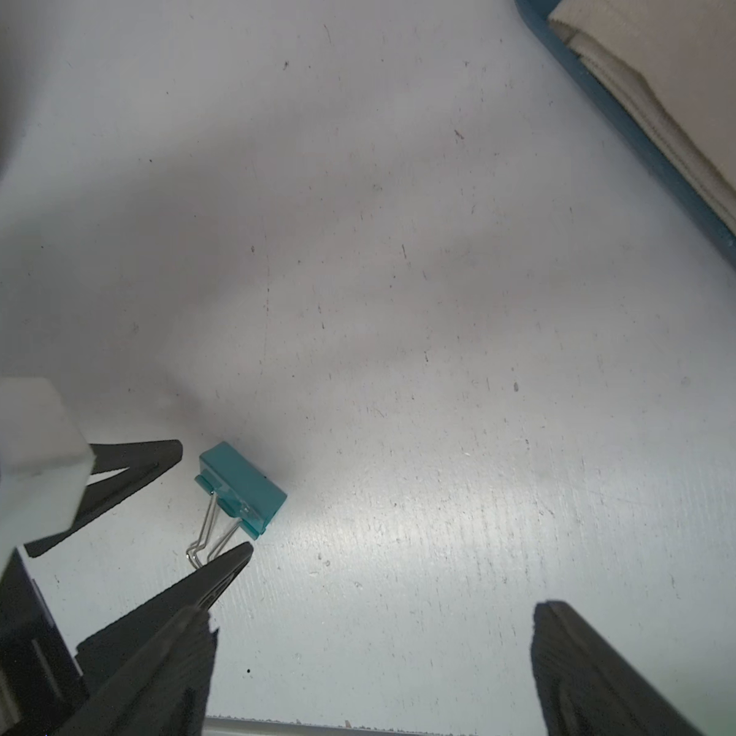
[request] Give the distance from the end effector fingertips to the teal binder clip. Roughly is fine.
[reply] 14 centimeters in a straight line.
